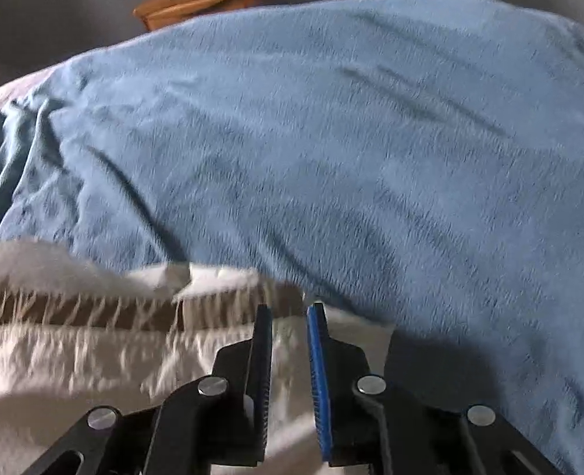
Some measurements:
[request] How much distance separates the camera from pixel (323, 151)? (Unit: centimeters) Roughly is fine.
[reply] 31
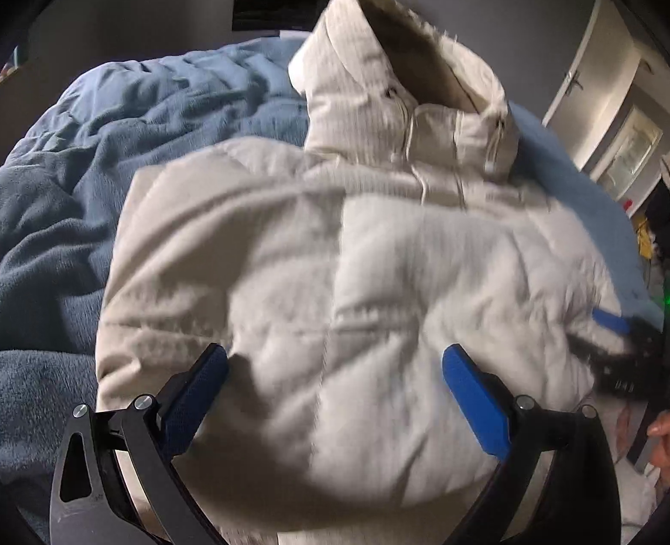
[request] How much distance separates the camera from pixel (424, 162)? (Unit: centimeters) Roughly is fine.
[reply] 23
